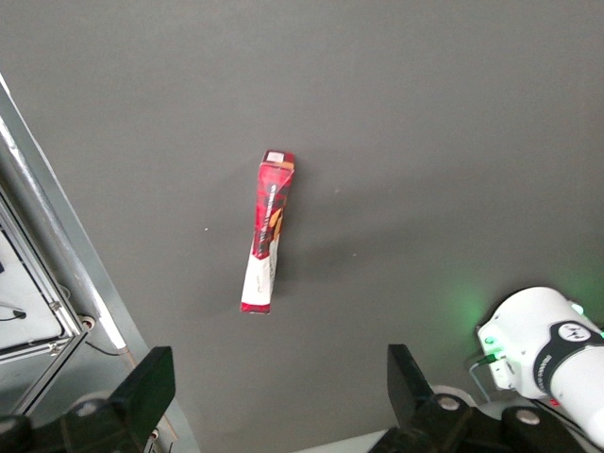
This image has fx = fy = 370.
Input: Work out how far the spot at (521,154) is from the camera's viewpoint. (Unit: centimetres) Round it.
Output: I'd say 56 cm.
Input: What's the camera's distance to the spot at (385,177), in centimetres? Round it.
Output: About 56 cm from the camera.
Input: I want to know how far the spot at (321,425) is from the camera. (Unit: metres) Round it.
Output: 0.75 m or so.
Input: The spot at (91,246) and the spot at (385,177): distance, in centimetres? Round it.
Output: Around 47 cm.
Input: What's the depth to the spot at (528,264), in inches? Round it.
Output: Looks like 25 in.
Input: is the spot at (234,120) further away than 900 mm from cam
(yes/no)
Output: no
